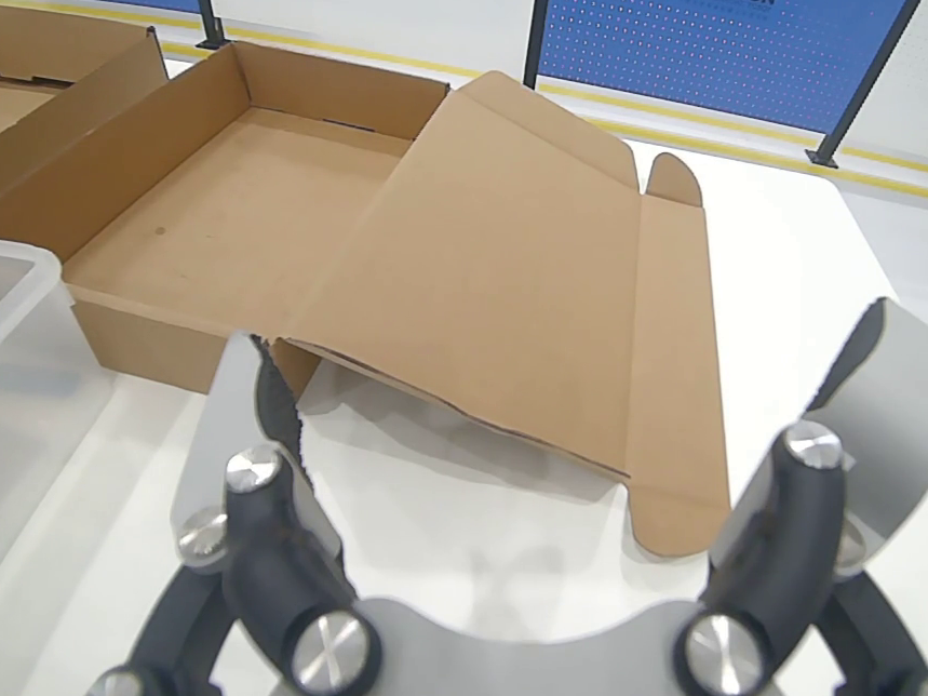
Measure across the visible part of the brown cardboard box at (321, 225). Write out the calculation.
Real size ≈ 48.1 cm
Endpoints: (75, 141), (717, 361)
Size in pixels = √((717 − 75)² + (361 − 141)²) = 679 px
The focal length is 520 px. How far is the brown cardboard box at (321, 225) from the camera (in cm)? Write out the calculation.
Depth = focal length × real size / size in pixels = 520 × 48.1 / 679 = 36.8 cm
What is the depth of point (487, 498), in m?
0.286
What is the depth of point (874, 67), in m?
2.202
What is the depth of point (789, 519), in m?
0.071
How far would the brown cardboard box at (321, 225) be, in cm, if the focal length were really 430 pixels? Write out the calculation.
Depth = focal length × real size / size in pixels = 430 × 48.1 / 679 = 30.5 cm
